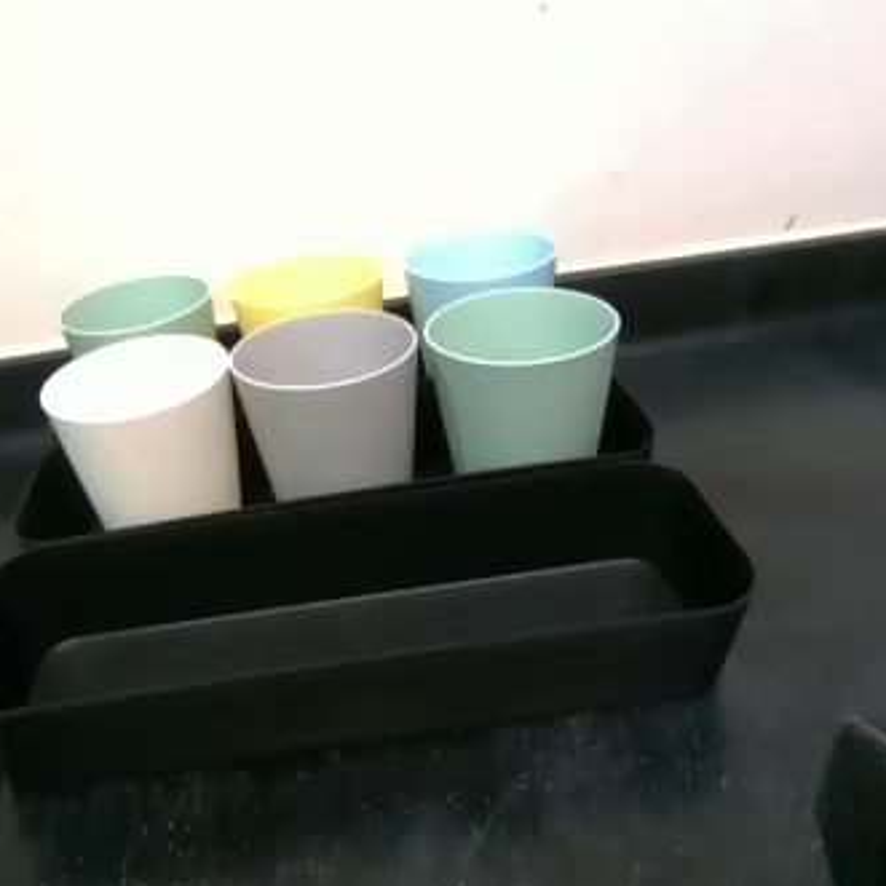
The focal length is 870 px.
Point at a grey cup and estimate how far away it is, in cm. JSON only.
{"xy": [333, 410], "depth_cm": 33.3}
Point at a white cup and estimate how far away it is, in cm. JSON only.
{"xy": [153, 424], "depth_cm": 33.0}
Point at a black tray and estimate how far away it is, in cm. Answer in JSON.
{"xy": [260, 699], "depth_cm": 27.1}
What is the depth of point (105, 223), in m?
0.48
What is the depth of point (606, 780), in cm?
26.7
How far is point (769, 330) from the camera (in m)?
0.53
